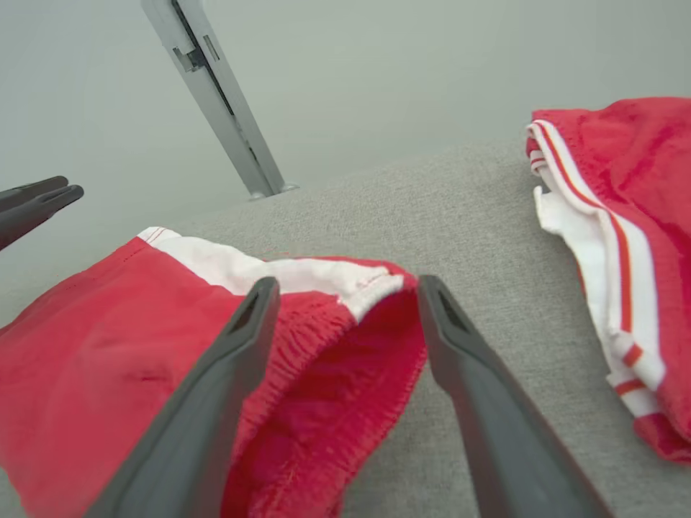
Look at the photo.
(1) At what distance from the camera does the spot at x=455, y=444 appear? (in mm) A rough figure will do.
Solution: 138 millimetres
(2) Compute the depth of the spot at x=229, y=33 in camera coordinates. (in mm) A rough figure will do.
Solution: 511 millimetres
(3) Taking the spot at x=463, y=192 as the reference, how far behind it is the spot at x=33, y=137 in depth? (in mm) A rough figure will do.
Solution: 366 millimetres
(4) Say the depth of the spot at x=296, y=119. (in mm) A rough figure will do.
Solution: 595 millimetres
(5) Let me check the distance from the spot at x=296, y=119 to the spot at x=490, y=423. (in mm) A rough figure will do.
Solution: 600 millimetres
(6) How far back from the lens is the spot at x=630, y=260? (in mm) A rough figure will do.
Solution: 145 millimetres
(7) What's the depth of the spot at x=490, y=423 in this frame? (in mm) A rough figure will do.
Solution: 67 millimetres
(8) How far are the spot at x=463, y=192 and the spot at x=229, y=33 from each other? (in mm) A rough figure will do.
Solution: 458 millimetres
